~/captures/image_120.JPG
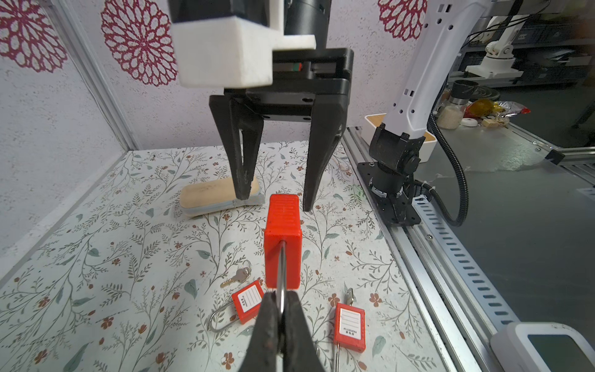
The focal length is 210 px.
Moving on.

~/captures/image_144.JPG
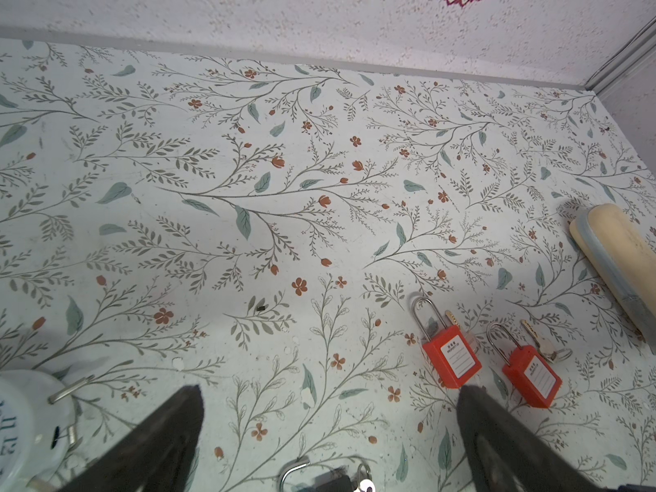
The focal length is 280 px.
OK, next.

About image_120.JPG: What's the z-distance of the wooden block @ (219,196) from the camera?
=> Approx. 454 mm
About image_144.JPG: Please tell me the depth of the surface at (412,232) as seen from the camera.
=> Approx. 349 mm
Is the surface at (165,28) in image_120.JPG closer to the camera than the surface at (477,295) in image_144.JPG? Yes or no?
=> No
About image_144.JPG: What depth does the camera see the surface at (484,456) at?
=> Approx. 84 mm
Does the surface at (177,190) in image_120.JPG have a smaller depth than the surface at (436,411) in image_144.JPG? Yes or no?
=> No
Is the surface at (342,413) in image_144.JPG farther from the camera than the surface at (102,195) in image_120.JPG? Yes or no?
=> No
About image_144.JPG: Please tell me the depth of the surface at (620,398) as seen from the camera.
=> Approx. 325 mm
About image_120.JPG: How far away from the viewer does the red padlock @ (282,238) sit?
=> Approx. 110 mm
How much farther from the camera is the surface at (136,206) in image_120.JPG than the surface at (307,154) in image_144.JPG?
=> 145 mm
